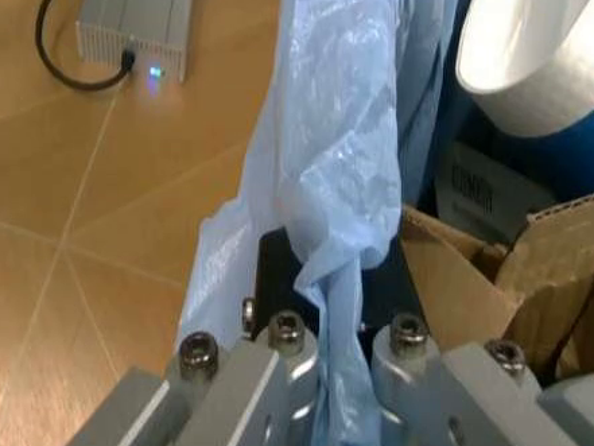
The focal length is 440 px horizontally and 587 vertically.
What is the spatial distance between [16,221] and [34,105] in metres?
0.122

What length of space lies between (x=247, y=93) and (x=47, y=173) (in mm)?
278

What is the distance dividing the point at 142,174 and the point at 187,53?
0.567 ft

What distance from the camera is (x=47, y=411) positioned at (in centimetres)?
42.0

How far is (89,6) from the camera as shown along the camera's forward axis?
558mm

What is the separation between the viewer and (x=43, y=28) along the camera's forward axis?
57.3 centimetres

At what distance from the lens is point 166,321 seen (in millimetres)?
487

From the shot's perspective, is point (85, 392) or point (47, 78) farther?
point (47, 78)

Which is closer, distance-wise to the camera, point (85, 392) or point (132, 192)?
point (85, 392)

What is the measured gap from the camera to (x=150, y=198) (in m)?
0.534

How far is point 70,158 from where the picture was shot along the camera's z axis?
1.702 feet

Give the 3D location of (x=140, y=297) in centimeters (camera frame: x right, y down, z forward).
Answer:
(-17.7, 6.3, 48.8)

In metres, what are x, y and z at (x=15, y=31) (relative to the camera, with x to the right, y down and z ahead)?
(-0.371, -0.189, 0.558)

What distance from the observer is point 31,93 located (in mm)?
534

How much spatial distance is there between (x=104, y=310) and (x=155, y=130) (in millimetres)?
194

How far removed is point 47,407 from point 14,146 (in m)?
0.237

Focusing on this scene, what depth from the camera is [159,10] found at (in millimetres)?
594

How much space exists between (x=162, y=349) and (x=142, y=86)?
27.7 cm

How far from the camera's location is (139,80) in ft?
1.942

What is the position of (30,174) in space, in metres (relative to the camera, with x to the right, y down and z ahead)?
(-0.312, -0.042, 0.497)
